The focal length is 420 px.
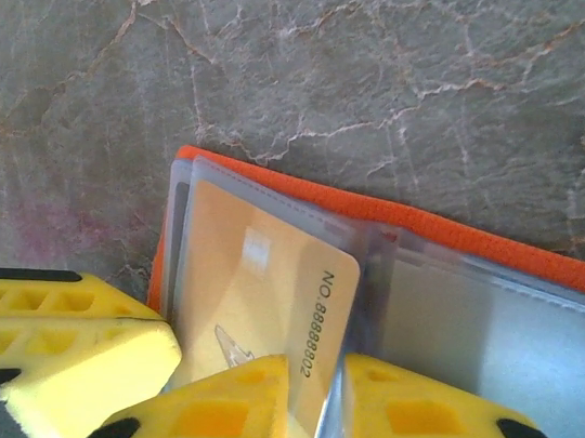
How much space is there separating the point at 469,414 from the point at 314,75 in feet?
0.25

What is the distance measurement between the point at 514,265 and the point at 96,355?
0.313 ft

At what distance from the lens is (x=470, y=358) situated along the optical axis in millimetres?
79

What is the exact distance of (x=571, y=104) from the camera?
6.9 centimetres

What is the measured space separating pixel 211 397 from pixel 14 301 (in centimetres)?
8.1

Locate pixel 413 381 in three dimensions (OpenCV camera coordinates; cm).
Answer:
(2.2, 2.9, 7.5)

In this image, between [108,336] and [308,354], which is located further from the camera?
[108,336]

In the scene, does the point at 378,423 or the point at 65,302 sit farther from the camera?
the point at 65,302

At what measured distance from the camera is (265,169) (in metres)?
0.11

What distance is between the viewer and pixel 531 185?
74 mm

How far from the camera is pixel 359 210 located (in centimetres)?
9.4

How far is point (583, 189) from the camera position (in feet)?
0.23

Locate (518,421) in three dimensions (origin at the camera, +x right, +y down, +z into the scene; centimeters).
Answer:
(3.4, 3.1, 6.2)

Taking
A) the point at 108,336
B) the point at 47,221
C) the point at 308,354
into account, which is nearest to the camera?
the point at 308,354

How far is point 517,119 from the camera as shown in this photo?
0.243ft

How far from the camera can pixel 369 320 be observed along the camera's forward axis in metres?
0.09

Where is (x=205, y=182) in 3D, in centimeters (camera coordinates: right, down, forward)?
(-2.3, -1.0, 11.1)

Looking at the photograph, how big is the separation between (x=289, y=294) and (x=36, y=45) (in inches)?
6.70

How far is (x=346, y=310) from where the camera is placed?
0.08m

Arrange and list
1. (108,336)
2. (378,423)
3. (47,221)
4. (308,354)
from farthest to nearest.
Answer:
(47,221) → (108,336) → (308,354) → (378,423)

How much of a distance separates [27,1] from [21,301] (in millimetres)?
138

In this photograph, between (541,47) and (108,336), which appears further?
(108,336)

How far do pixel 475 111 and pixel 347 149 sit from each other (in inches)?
1.13
